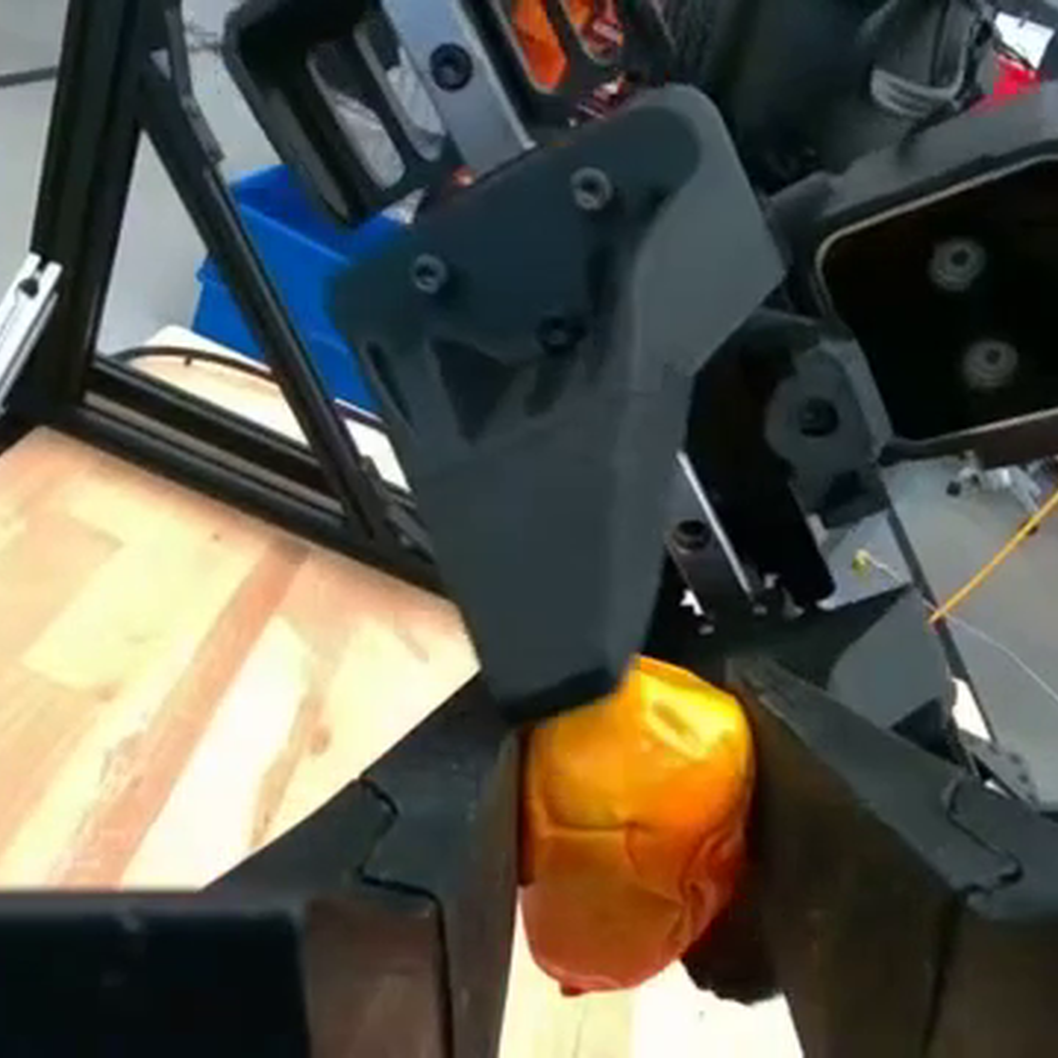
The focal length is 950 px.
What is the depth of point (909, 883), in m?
0.062
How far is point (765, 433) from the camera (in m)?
0.162
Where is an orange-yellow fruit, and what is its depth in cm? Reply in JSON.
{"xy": [636, 765], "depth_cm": 8.9}
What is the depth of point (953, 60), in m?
0.191
